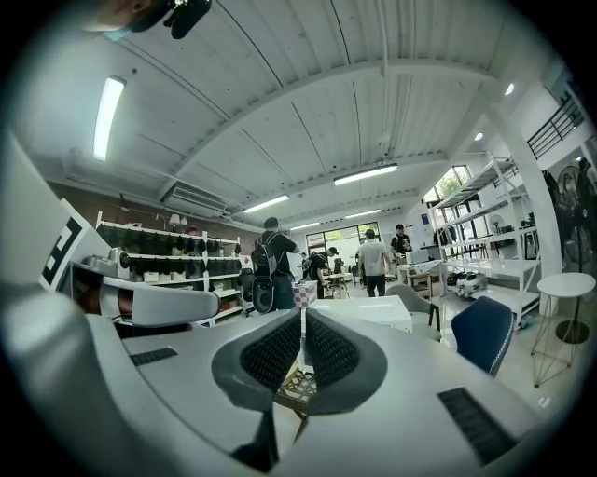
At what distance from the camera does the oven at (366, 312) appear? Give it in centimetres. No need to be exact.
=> 46 centimetres
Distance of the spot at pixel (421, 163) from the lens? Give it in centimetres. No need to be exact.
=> 213 centimetres
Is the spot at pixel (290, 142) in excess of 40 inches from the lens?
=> yes
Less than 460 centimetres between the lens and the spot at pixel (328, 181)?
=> yes
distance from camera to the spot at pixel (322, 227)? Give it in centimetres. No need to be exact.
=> 508 centimetres
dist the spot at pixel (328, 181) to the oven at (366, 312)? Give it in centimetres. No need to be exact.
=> 284 centimetres
